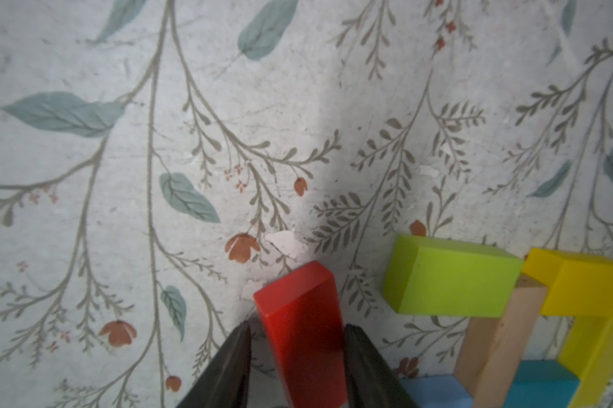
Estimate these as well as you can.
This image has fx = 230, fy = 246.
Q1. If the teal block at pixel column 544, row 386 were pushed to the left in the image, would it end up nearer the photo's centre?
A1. yes

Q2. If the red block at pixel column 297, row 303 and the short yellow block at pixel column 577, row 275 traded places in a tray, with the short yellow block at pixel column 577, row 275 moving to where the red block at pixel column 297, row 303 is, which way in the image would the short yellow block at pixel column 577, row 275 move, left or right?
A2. left

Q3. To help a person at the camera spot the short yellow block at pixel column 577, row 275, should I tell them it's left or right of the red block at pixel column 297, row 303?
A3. right

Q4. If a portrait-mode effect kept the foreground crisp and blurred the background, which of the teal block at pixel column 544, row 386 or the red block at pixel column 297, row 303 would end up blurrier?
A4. the teal block

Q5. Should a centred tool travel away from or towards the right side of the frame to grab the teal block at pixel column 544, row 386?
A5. towards

